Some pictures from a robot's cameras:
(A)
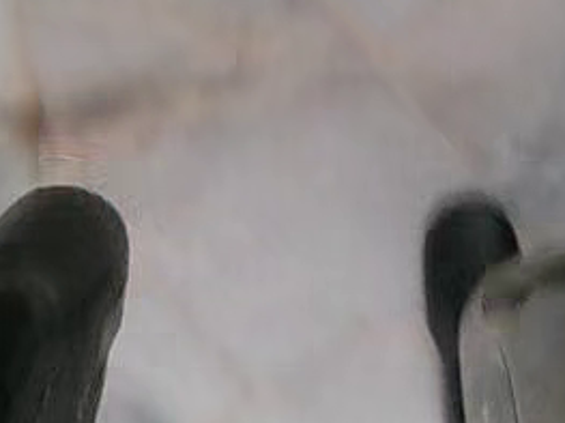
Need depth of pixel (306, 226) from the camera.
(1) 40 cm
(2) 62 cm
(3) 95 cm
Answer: (2)
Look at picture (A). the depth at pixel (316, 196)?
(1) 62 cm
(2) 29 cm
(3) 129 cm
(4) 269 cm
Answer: (1)
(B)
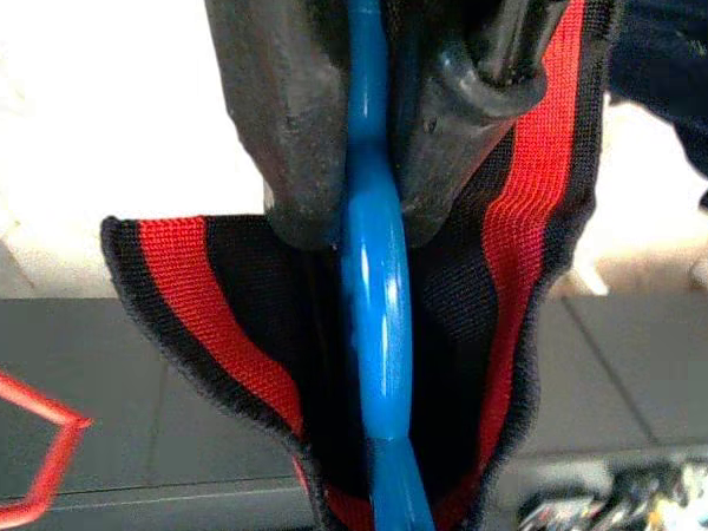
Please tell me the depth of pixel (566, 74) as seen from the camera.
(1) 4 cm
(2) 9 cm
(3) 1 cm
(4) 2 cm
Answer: (2)
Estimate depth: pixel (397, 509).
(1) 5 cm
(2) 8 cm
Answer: (2)
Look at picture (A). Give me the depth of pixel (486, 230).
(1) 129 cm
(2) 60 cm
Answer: (2)
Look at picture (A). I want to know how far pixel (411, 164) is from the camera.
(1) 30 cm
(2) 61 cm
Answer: (2)
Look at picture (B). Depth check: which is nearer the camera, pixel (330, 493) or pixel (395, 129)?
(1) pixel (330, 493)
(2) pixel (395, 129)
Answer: (2)
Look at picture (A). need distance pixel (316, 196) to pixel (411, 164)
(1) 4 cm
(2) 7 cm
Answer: (2)
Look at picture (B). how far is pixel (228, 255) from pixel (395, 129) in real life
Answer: 4 cm
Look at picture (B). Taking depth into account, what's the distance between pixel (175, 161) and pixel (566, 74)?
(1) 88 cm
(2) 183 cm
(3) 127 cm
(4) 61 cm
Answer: (1)
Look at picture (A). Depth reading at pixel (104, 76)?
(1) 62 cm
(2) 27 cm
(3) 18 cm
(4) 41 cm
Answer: (1)
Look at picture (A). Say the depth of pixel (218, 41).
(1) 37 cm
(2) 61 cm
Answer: (2)
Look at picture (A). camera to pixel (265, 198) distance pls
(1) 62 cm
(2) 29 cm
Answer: (1)
